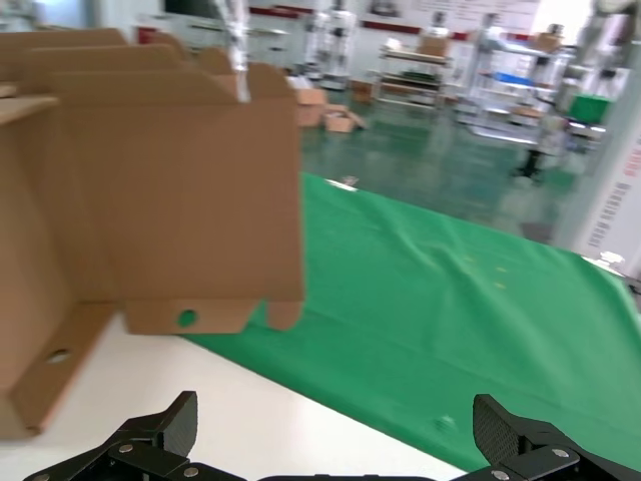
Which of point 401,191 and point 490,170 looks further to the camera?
point 490,170

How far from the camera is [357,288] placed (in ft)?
1.818

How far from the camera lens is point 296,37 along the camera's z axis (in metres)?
4.844

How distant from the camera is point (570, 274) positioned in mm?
658

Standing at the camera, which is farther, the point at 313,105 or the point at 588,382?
the point at 313,105

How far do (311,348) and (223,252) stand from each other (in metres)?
0.146

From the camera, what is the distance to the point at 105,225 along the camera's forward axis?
0.426m

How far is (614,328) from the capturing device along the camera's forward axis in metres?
0.550

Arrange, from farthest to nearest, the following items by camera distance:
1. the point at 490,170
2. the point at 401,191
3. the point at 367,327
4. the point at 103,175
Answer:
1. the point at 490,170
2. the point at 401,191
3. the point at 367,327
4. the point at 103,175

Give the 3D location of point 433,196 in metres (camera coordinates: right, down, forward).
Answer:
(0.683, -0.280, 2.423)

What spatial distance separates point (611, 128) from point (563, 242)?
0.473 m

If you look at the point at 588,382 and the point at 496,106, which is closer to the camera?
the point at 588,382

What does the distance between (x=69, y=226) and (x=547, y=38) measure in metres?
4.465

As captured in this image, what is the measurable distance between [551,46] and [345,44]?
211.7 centimetres

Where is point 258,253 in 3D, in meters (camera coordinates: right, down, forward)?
(-0.070, 0.012, 0.434)

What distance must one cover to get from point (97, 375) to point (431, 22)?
4842 mm

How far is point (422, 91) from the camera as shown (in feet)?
13.328

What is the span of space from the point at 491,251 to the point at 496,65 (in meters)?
3.863

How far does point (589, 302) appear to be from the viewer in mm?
597

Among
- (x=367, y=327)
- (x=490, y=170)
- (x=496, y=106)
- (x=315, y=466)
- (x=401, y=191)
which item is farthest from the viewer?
(x=496, y=106)

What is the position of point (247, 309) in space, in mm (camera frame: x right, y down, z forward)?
(-87, 78, 458)

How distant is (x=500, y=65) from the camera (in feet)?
12.642

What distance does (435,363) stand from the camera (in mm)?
449
